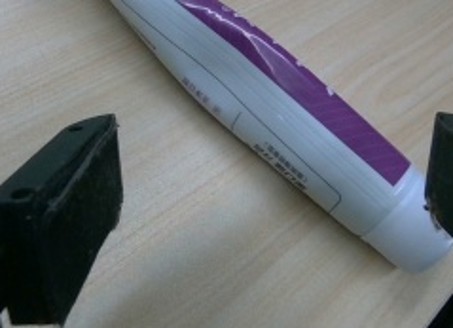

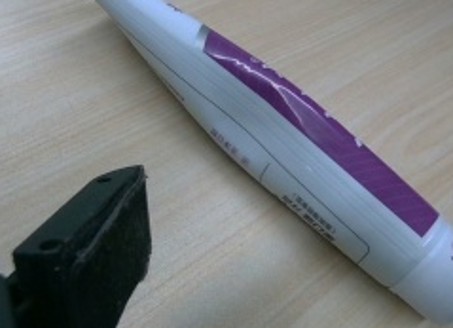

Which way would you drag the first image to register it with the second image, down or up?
down
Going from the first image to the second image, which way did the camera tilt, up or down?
up
